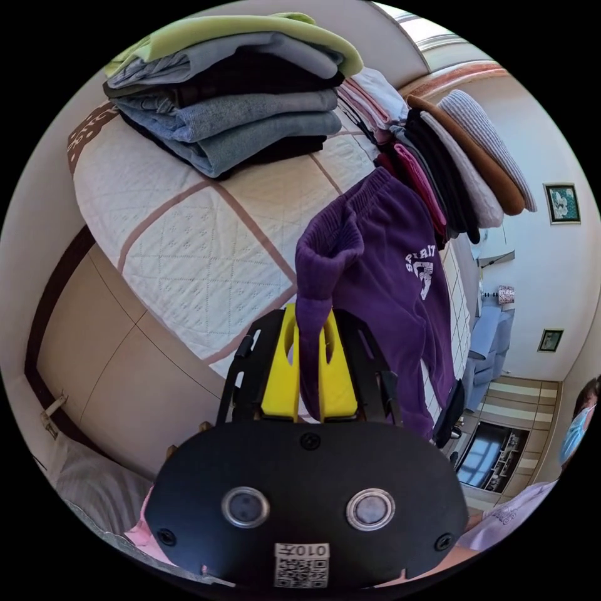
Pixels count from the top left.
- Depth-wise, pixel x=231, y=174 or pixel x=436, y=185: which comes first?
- pixel x=231, y=174
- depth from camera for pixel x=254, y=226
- ~0.241 meters
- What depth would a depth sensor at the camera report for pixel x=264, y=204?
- ~0.247 meters
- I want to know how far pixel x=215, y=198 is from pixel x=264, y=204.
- ~0.078 meters
